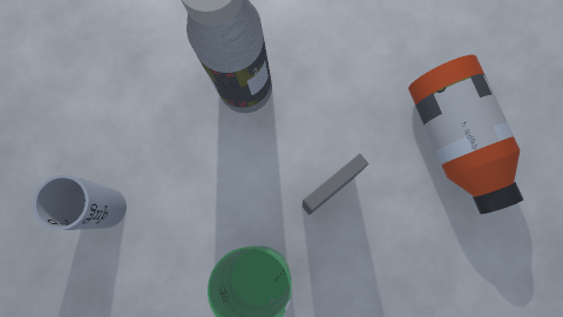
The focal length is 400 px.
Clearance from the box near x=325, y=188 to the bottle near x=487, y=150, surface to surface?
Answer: 5.9 cm
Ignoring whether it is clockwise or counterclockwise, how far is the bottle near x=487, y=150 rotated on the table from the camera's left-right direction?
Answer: 70°
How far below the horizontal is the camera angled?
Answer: 79°
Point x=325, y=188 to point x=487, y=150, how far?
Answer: 11.3 cm
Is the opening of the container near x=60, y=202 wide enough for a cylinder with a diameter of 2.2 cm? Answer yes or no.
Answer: yes
